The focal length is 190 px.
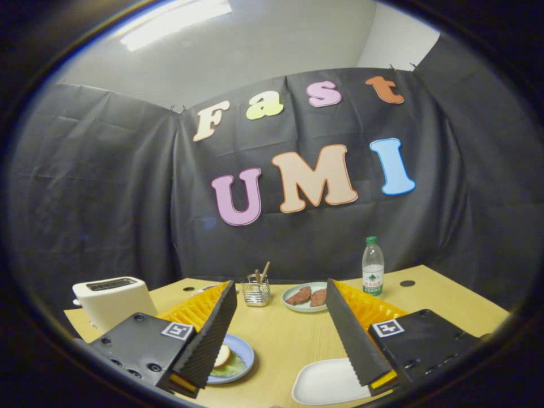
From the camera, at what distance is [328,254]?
0.816m

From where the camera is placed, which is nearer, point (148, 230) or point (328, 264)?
point (328, 264)

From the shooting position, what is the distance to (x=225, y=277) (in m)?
0.966

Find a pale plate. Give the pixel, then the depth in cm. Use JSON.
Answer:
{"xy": [298, 308], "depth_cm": 46.0}

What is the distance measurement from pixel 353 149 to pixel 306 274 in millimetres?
751

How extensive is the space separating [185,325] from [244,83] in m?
1.570

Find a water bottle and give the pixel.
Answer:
(372, 266)

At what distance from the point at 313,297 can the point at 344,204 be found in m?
0.501

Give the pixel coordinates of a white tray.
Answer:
[322, 383]

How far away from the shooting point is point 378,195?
2.514 ft

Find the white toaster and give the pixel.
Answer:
(112,300)

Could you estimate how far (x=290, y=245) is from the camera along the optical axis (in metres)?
0.882

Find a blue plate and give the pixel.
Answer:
(246, 354)

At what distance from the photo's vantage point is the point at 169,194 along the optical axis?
113.2 cm

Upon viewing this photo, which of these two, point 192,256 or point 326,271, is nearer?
point 326,271

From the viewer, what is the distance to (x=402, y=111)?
28.94 inches

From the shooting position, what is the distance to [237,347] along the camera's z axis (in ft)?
0.950

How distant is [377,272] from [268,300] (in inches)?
15.33

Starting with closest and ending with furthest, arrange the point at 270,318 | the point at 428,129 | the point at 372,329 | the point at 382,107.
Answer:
the point at 372,329 < the point at 270,318 < the point at 428,129 < the point at 382,107

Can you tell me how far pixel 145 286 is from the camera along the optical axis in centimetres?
36.2

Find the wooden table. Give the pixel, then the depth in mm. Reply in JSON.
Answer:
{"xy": [285, 339], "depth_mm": 330}

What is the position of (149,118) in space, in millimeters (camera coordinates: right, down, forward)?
(-903, -720, 984)

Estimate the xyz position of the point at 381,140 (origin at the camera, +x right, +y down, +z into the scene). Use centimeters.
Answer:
(54.7, -38.3, 77.9)
